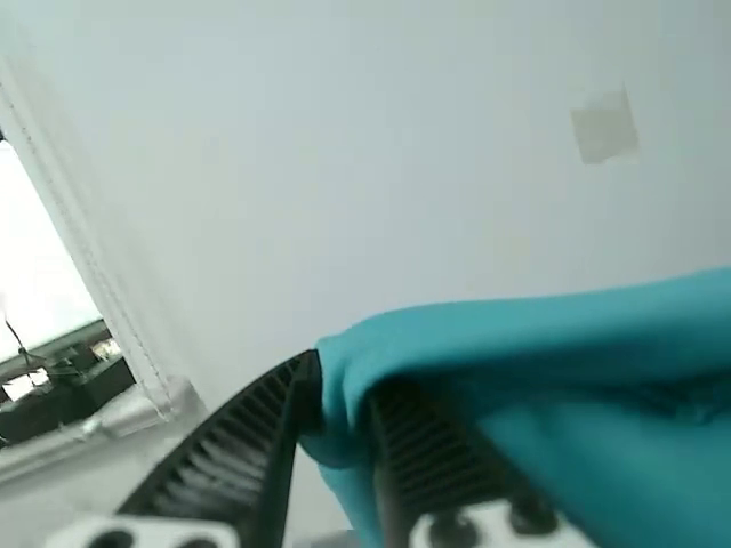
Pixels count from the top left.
Which one is deeper in the image, point (206, 528) or point (625, 270)? -> point (625, 270)
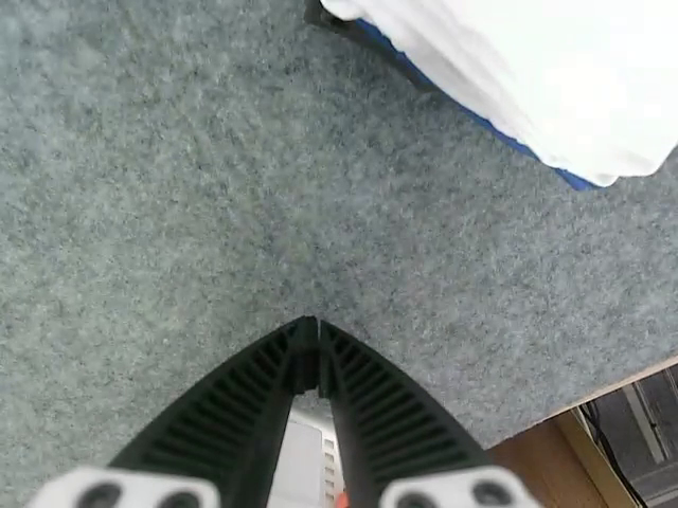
Which one is deeper in the image, point (590, 124) or point (270, 53)? -> point (270, 53)
